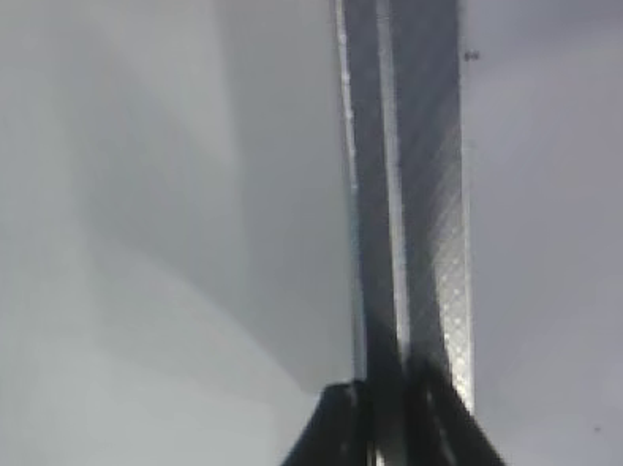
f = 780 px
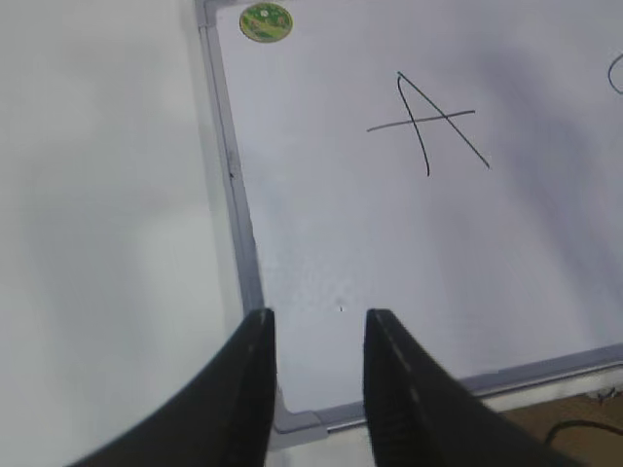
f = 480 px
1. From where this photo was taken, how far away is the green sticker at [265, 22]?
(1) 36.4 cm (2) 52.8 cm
2
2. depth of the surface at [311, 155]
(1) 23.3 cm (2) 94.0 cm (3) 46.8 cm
3
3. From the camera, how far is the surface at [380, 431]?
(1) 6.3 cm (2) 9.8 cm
2
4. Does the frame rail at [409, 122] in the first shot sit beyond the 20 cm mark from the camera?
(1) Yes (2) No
2
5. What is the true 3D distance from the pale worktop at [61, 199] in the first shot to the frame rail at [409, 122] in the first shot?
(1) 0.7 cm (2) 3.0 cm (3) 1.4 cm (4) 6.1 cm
4
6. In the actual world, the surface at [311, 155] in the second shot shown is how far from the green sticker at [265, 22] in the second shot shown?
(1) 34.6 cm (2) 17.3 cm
2
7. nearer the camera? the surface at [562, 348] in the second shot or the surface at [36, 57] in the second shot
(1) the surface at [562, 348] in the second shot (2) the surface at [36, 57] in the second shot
1
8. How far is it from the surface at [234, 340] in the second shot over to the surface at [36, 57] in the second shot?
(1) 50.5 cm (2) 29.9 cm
1
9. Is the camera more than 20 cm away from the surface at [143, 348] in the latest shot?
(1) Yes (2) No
1
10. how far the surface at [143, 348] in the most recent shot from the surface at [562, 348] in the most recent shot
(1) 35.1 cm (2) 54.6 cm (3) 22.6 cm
1
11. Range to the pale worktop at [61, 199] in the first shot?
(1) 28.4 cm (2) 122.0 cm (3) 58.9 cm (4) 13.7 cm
4
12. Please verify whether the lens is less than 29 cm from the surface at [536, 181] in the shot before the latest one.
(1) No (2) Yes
2
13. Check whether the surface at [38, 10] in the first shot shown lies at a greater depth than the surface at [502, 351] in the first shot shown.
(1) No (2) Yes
1
